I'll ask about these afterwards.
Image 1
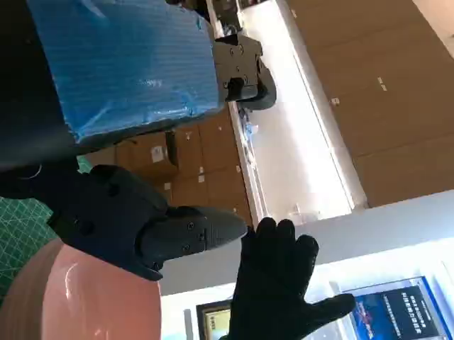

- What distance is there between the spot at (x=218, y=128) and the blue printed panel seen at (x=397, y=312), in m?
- In the real scene, the spot at (x=218, y=128) and the blue printed panel seen at (x=397, y=312) are separated by 1.53 meters, point to point.
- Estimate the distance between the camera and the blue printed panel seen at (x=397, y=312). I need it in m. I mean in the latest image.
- In camera coordinates, the blue printed panel seen at (x=397, y=312) has a depth of 0.89 meters.
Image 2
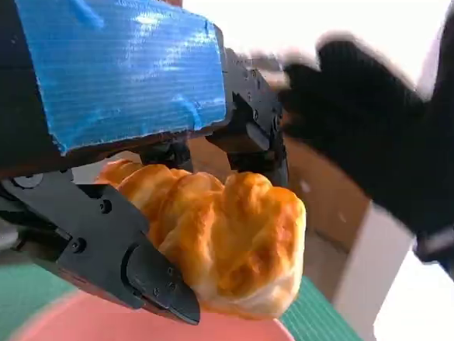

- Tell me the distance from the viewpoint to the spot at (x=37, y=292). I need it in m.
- Along the camera's viewing axis, the spot at (x=37, y=292) is 0.35 meters out.
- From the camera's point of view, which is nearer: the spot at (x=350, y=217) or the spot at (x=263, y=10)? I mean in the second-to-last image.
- Between the spot at (x=350, y=217) and the spot at (x=263, y=10), the one closer to the camera is the spot at (x=350, y=217).
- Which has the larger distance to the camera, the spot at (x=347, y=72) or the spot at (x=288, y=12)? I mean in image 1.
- Measured from the camera, the farther of the spot at (x=347, y=72) and the spot at (x=288, y=12) is the spot at (x=288, y=12).
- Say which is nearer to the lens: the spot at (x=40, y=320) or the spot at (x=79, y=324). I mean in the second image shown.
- Between the spot at (x=40, y=320) and the spot at (x=79, y=324), the one more in the foreground is the spot at (x=40, y=320).
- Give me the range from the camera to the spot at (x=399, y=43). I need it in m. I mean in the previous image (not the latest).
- Relative to the camera, the spot at (x=399, y=43) sits at a depth of 1.98 meters.
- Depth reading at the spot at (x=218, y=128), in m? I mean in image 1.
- The image puts the spot at (x=218, y=128) at a depth of 2.06 meters.
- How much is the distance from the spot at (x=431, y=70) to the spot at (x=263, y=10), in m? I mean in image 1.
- The spot at (x=431, y=70) and the spot at (x=263, y=10) are 1.68 meters apart.
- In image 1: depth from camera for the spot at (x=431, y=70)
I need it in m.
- Along the camera's viewing axis, the spot at (x=431, y=70) is 1.83 meters out.
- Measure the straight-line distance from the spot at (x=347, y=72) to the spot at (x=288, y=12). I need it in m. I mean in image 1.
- The segment joining the spot at (x=347, y=72) and the spot at (x=288, y=12) has a length of 0.89 meters.
